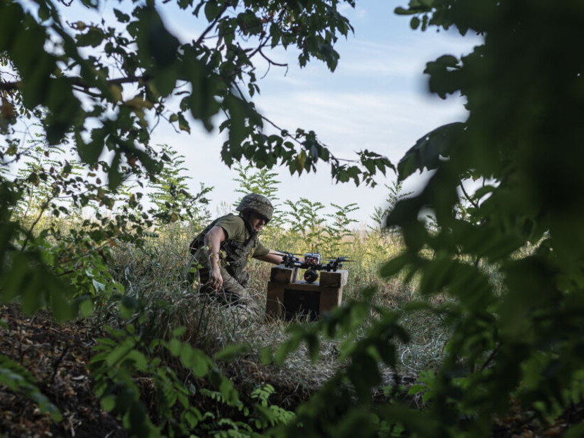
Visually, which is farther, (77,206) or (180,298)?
(180,298)

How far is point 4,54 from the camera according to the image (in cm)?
385

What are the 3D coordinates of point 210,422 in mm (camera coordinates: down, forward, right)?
(1170, 3038, -466)

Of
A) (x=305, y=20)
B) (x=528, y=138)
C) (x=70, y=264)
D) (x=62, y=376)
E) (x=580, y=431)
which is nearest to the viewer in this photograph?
(x=528, y=138)

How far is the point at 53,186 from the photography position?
2.73 metres

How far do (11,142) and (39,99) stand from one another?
2034 millimetres

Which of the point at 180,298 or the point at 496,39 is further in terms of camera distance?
the point at 180,298

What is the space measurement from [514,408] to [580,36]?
2.47 m

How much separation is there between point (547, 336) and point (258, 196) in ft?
16.4

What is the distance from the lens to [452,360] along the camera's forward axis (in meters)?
1.40

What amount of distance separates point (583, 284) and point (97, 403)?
2.10 meters

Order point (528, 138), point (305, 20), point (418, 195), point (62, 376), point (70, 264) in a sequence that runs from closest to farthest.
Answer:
point (528, 138)
point (418, 195)
point (62, 376)
point (70, 264)
point (305, 20)

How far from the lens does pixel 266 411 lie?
1605 mm

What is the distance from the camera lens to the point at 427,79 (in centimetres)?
98

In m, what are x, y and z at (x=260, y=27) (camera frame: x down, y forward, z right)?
(-1.21, 3.37, -0.20)

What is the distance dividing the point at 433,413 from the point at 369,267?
21.8ft

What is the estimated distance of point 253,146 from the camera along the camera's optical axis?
2.89 metres

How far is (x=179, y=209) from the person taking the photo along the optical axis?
3386mm

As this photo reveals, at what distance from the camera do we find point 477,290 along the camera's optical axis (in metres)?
1.21

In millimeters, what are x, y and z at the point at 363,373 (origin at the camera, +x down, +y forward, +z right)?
(331, 1147, 153)

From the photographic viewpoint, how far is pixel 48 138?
42.0 inches

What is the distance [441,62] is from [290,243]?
6.54m

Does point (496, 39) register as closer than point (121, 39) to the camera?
Yes
